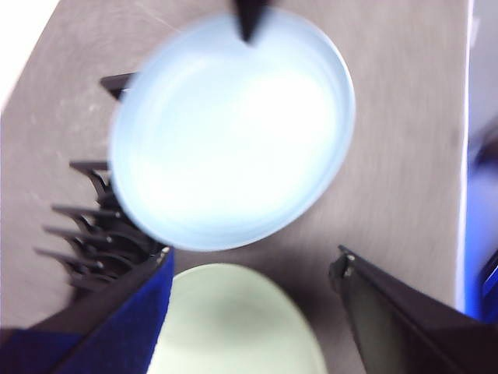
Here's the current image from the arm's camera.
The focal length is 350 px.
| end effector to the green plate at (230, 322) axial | 5.9 in |
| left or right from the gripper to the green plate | left |
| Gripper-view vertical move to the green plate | down |
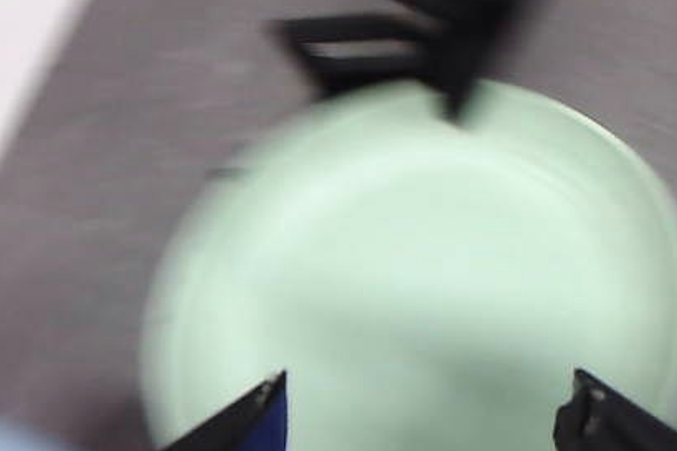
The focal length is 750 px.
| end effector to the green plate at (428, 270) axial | 7.4 in |
